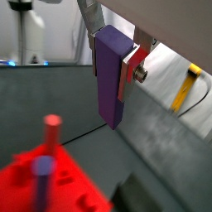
Is the big red holed board located at (58,186) nearer to the camera than the spot at (93,108), or the other way round? Tell me briefly.
Answer:
Looks like the big red holed board located at (58,186).
Is the spot at (46,110) further away from the camera than the spot at (190,150)?
Answer:
no
camera to the spot at (146,176) distance pls
Tell me briefly.
Answer:
Approximately 49.6 centimeters.
